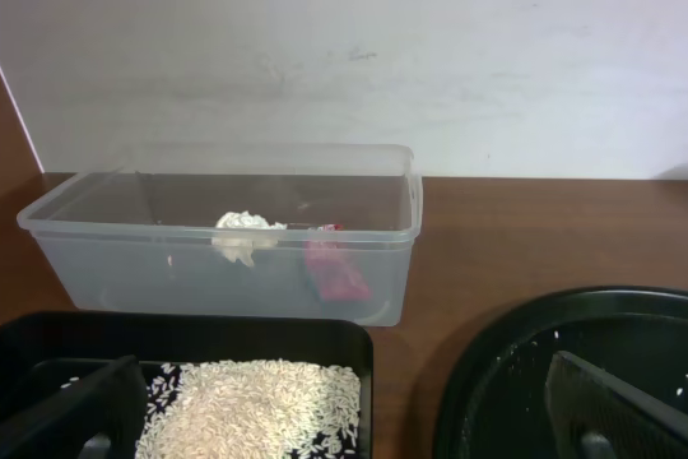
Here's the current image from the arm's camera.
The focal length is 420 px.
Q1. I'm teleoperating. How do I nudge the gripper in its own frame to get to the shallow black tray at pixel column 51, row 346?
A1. Left 22.9 centimeters, down 14.6 centimeters, forward 17.2 centimeters.

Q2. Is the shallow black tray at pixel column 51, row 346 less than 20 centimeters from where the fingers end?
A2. No.

